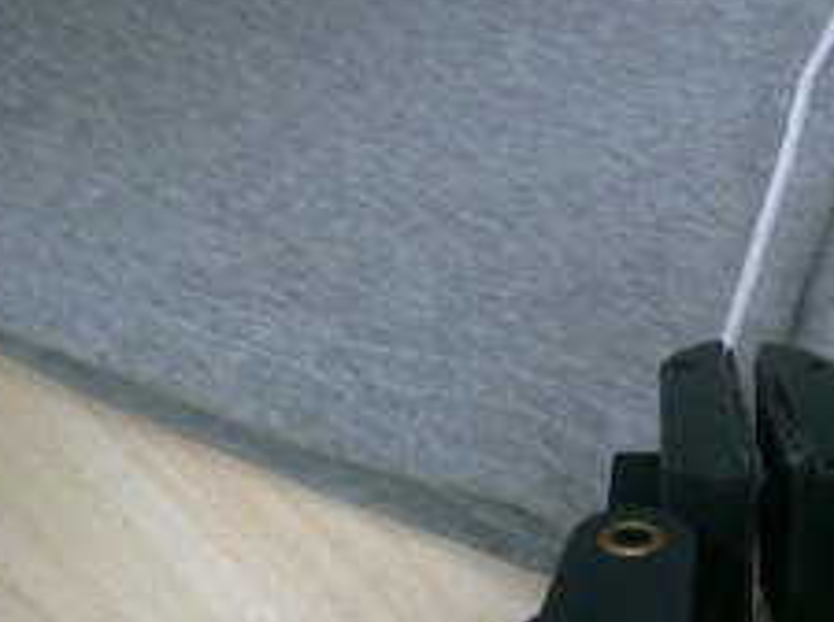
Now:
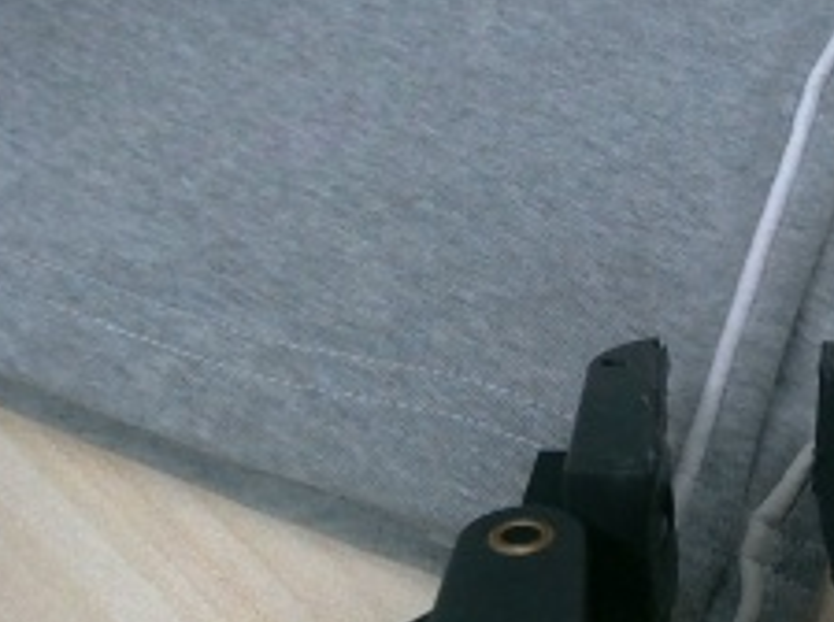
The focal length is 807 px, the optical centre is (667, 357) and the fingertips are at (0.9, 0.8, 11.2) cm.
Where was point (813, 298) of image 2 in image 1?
[817, 289]
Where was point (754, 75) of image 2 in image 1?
[768, 84]
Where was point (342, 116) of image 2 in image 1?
[391, 134]
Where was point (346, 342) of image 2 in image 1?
[396, 340]
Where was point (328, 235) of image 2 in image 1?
[379, 242]
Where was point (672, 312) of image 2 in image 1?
[689, 304]
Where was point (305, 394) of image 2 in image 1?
[361, 386]
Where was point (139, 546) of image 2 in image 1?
[217, 524]
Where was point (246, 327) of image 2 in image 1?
[308, 326]
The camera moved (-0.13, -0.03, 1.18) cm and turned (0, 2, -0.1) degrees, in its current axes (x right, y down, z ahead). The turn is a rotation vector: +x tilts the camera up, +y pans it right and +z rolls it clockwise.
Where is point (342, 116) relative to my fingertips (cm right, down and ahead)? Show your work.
Match in image 1: (391, 134)
Lens distortion: small
Without the rotation = (391, 134) rotated by (0, -2, 0.1) degrees = (360, 131)
Shift in x = 360 − 342 = 18 px
Pixels from centre = 360 − 667 = -307 px
Depth = (focal length × move right − pixels from centre × move ahead) ÷ shift = (807 × (-0.13) − (-307) × 1.18) ÷ 18 = (-104.91 − (-362.26)) ÷ 18 = 257.35 ÷ 18 = 14.3 cm
Right of the camera = (x − centre x) × depth ÷ focal length = (342 − 667) × 14.3 ÷ 807 = -5.8 cm
Down from the camera = (y − centre y) × depth ÷ focal length = (116 − 357) × 14.3 ÷ 807 = -4.3 cm
Offset = (right, down, depth) − fingertips = (-5.8, -4.3, 14.3) − (0.9, 0.8, 11.2) = (-6.7, -5.1, 3.1) cm
Between the fingers? no
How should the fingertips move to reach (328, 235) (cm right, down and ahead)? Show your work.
Match in image 1: (379, 242)
Lens distortion: small
Without the rotation = (379, 242) rotated by (0, -2, 0.1) degrees = (347, 240)
Shift in x = 347 − 328 = 19 px
Pixels from centre = 347 − 667 = -320 px
Depth = (focal length × move right − pixels from centre × move ahead) ÷ shift = (807 × (-0.13) − (-320) × 1.18) ÷ 19 = (-104.91 − (-377.6)) ÷ 19 = 272.69 ÷ 19 = 14.4 cm
Right of the camera = (x − centre x) × depth ÷ focal length = (328 − 667) × 14.4 ÷ 807 = -6.0 cm
Down from the camera = (y − centre y) × depth ÷ focal length = (235 − 357) × 14.4 ÷ 807 = -2.2 cm
Offset = (right, down, depth) − fingertips = (-6.0, -2.2, 14.4) − (0.9, 0.8, 11.2) = (-6.9, -3.0, 3.2) cm
Between the fingers? no
